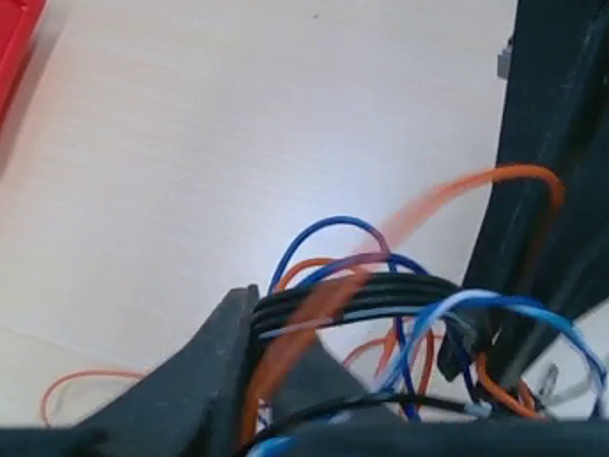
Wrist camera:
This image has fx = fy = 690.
Given the surface at (269,390) and the surface at (105,103), return the one farther from the camera. Answer in a sentence. The surface at (105,103) is further away.
Given the surface at (195,108) and the surface at (190,348), return the one farther from the camera. Answer in a sentence. The surface at (195,108) is further away.
Given the surface at (413,215) and the surface at (498,387), return the one farther from the camera. Answer in a sentence. The surface at (413,215) is further away.
How far away from the viewer does the surface at (555,107) sit? Measure in cm. Tell me briefly. Maybe 14 cm.
Say how far the surface at (555,107) is from the surface at (190,348). Measure in cm. Tell me briefly. Somewhere around 9 cm.
